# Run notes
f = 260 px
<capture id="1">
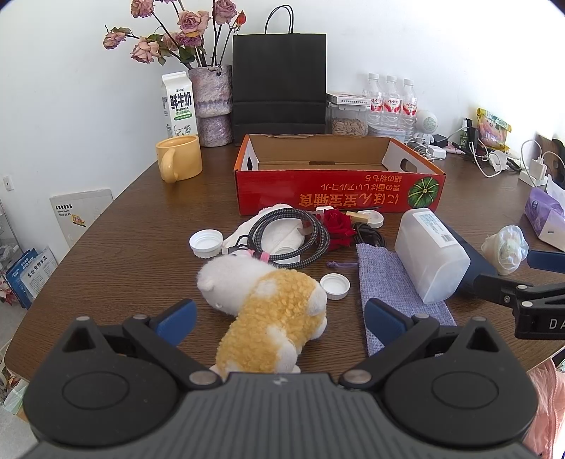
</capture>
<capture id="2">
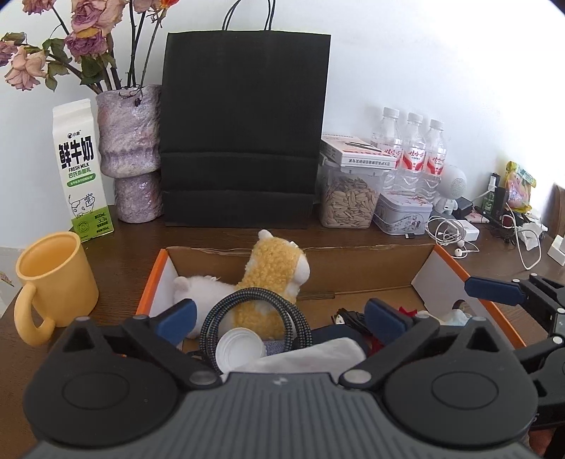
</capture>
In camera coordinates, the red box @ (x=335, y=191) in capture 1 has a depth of 365 millimeters.
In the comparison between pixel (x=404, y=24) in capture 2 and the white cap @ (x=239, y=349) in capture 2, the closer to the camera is the white cap @ (x=239, y=349) in capture 2.
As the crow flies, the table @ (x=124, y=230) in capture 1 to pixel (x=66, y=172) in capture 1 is 871 millimeters.
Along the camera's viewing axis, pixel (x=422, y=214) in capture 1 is 248 millimeters out.
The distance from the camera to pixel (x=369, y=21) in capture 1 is 585 millimeters.
